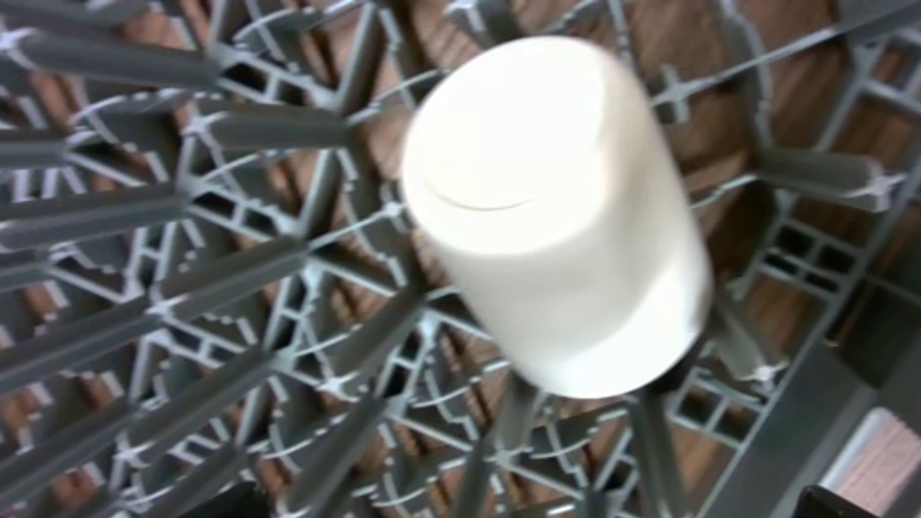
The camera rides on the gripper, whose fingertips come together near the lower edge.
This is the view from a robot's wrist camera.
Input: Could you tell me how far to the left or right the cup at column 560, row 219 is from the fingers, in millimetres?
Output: right 7
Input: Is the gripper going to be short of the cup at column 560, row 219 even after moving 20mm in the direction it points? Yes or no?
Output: Yes
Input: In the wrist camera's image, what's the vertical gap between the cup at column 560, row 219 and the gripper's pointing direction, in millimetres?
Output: up 39
